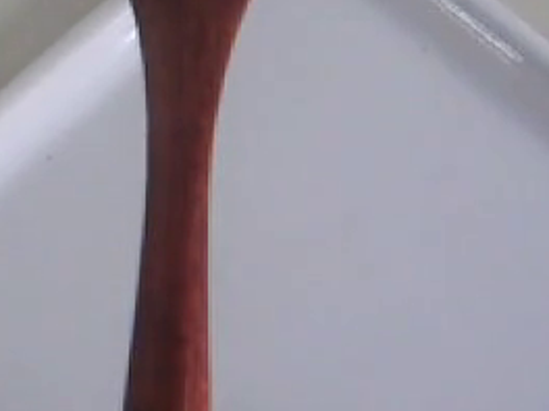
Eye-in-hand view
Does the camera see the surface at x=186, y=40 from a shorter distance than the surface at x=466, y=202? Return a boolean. True
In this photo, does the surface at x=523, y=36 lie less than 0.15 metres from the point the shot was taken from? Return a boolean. False
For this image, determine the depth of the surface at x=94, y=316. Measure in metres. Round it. Somewhere near 0.26 metres.
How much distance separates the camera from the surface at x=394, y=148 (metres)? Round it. It's 0.29 metres away.
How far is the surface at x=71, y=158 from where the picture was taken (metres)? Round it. Looks like 0.28 metres.
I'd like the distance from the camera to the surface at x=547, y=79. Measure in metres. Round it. Somewhere near 0.29 metres.
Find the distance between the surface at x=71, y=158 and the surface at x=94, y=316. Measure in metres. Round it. About 0.05 metres, straight-line.
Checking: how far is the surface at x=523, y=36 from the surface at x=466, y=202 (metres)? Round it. Roughly 0.05 metres.
